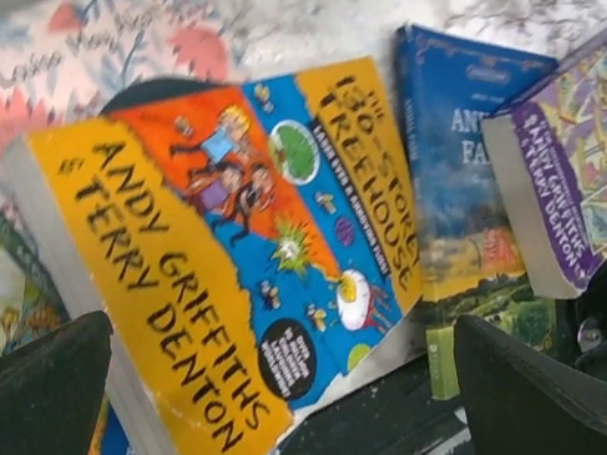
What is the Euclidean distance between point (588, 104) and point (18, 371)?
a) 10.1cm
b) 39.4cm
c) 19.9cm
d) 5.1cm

b

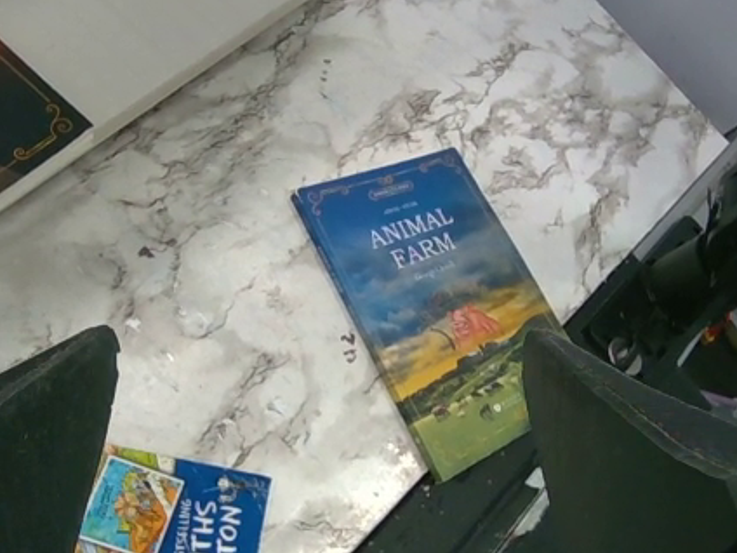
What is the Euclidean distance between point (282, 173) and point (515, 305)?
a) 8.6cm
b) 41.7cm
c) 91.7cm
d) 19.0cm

d

